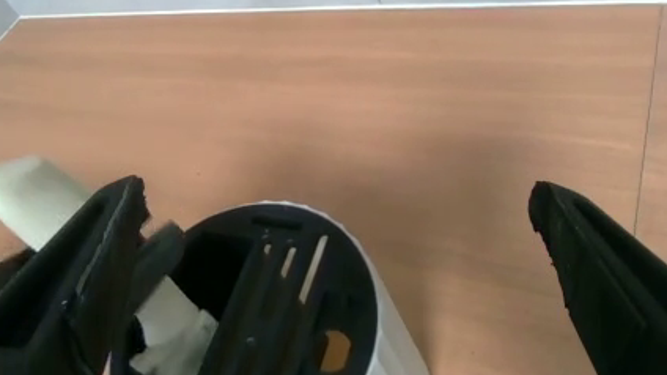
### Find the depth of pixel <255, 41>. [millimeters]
746 millimeters

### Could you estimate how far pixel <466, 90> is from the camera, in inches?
22.5 inches

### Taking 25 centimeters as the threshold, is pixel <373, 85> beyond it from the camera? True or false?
true

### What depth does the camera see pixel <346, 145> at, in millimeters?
575 millimeters

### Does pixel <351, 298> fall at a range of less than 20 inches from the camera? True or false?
true

